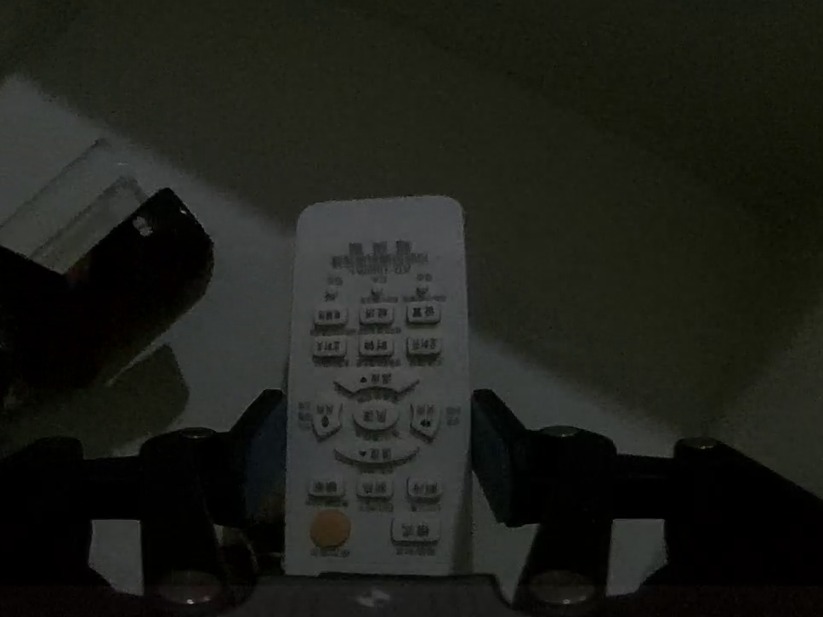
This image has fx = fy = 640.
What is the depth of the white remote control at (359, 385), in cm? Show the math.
Actual size ≈ 3.8 cm
Edges: (288, 384), (469, 388)
Apparent size = √((469 - 288)² + (388 - 384)²) = 181 px
Depth = focal length × actual size / apparent size = 640 × 3.8 / 181 = 13.4 cm
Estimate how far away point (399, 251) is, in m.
0.141
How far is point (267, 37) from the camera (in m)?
0.247
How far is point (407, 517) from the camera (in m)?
0.121
